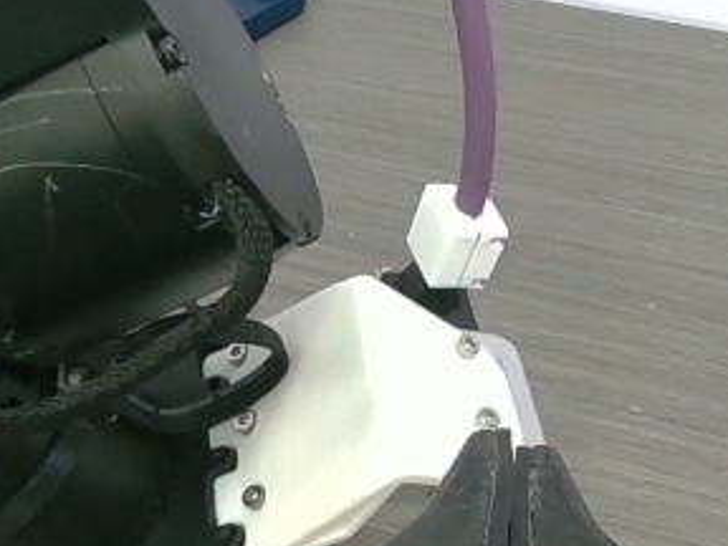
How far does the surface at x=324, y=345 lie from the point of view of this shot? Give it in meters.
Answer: 0.220 meters
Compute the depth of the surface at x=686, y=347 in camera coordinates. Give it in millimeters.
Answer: 421 millimeters
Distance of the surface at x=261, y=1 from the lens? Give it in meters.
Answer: 0.667 meters
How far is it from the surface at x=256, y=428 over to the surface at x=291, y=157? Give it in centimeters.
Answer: 7.4 centimeters
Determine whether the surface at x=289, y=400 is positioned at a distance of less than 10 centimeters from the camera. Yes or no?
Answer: no
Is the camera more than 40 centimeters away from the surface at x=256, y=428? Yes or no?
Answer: no
